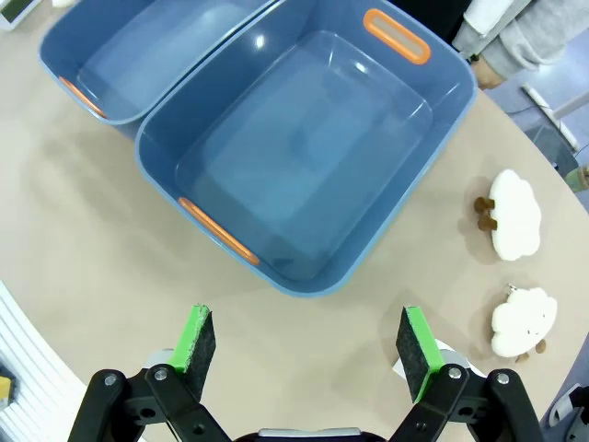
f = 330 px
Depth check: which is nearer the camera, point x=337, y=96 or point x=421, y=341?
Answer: point x=421, y=341
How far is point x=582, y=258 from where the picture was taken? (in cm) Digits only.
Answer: 35.4
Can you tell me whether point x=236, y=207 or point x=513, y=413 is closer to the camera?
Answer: point x=513, y=413
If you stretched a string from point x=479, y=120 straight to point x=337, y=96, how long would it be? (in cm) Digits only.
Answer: 18.8
